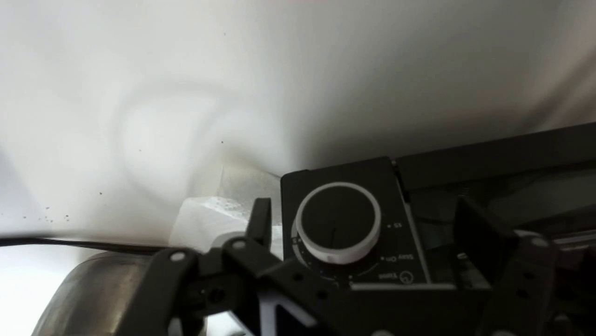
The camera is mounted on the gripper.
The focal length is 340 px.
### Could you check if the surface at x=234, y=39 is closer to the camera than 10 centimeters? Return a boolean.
false

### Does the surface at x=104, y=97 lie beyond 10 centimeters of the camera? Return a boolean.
true

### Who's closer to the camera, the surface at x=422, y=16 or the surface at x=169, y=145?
The surface at x=422, y=16 is in front.

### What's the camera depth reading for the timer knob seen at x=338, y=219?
Close to 17.5 centimeters.

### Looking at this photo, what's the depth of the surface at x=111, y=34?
The camera is 17.5 centimeters from the surface at x=111, y=34.

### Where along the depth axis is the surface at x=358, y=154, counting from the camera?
The depth is 23.8 centimeters.

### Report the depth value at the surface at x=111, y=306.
Around 25.8 centimeters.

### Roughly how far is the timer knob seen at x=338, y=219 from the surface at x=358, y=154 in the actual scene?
roughly 7.5 centimeters

